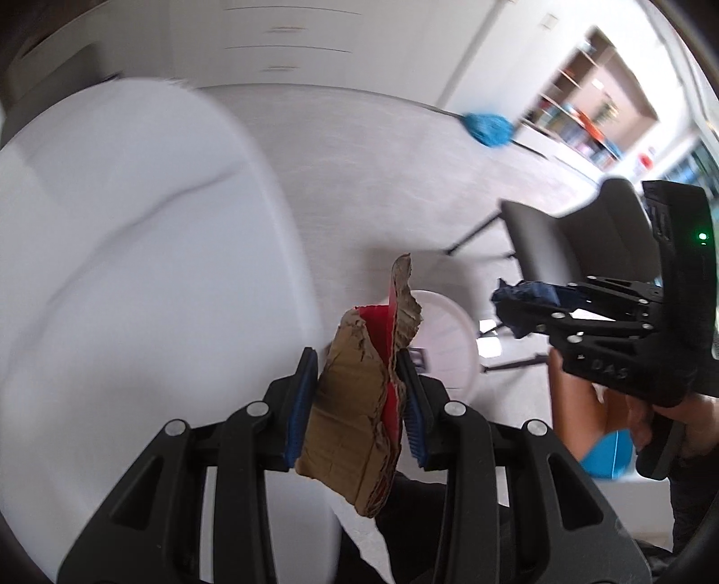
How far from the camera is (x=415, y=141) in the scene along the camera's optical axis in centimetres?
149.5

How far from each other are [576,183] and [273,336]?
11.286ft

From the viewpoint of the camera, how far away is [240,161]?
266mm

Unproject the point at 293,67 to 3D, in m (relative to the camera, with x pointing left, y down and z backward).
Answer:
(0.381, -1.421, -1.275)

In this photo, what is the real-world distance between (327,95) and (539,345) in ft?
6.47

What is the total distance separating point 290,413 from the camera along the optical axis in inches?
2.92

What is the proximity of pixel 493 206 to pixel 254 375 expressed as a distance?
65.69 inches

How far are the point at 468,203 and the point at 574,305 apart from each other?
143.0 cm

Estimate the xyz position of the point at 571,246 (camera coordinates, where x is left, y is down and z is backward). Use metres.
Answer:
(-0.899, -0.195, -0.874)

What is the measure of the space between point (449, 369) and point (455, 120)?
199.7 cm

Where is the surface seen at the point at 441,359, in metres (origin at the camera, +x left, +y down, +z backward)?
(-0.221, 0.168, -0.666)

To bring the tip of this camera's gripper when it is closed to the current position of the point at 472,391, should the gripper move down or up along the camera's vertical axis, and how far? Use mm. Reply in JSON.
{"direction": "down", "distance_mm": 164}

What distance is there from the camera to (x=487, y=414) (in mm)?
1022

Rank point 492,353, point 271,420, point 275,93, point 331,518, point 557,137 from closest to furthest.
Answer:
point 271,420 < point 331,518 < point 492,353 < point 275,93 < point 557,137

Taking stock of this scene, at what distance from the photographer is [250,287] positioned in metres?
0.22

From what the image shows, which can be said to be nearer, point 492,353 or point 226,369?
point 226,369

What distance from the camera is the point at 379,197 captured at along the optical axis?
4.078ft

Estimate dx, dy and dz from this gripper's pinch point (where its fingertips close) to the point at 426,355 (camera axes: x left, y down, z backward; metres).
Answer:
(-0.185, 0.123, -0.553)

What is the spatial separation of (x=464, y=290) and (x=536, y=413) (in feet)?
2.48

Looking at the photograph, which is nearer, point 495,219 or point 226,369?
point 226,369

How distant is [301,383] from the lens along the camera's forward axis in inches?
3.47

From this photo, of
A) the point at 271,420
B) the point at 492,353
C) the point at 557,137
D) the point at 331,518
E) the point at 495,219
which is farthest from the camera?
the point at 557,137

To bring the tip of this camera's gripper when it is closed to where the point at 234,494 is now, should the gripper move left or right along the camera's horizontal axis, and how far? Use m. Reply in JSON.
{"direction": "left", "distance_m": 0.025}

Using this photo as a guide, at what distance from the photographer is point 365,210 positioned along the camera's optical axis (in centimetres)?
119.5

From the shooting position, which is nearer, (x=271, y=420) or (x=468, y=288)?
(x=271, y=420)

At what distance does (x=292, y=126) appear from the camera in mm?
1296

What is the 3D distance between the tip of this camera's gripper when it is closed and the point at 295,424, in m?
0.06
